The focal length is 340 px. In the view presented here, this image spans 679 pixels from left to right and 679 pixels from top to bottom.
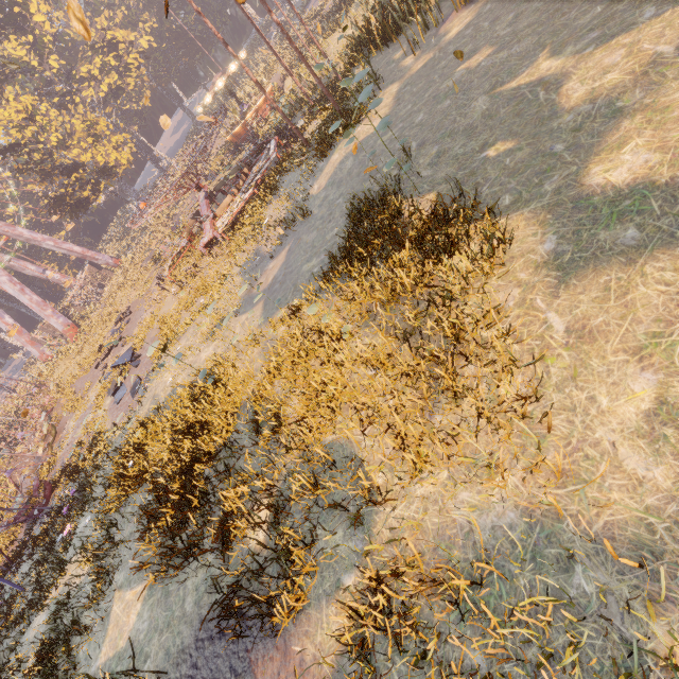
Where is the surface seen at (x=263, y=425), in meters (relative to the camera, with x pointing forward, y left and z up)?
(7.11, 1.59, -1.81)

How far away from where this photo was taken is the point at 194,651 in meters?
5.40

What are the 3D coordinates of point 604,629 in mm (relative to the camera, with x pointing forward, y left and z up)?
(2805, -2187, -2397)

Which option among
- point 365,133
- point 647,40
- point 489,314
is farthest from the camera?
point 365,133

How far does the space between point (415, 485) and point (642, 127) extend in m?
5.95

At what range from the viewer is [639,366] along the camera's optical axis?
137 inches

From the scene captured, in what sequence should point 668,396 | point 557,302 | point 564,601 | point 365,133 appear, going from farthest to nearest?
point 365,133 > point 557,302 > point 668,396 > point 564,601

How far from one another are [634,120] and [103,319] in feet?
138

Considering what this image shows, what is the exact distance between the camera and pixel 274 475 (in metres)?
5.94

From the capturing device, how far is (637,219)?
4.23 metres

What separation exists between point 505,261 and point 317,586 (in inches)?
214

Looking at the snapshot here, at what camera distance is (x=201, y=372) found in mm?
8023

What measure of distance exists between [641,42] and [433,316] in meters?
5.74

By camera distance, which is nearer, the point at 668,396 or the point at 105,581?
the point at 668,396

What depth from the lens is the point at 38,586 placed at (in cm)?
1276

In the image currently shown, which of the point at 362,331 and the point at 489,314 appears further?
the point at 362,331

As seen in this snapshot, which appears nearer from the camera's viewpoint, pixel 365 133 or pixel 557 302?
pixel 557 302

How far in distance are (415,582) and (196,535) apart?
4769mm

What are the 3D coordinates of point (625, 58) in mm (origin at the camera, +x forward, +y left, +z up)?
(5711, -4810, 4720)

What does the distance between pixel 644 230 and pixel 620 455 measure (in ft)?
9.04

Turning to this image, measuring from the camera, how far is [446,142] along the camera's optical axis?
8.09 metres

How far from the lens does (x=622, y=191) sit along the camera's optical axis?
14.9 feet

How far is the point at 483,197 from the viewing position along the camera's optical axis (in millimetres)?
6258
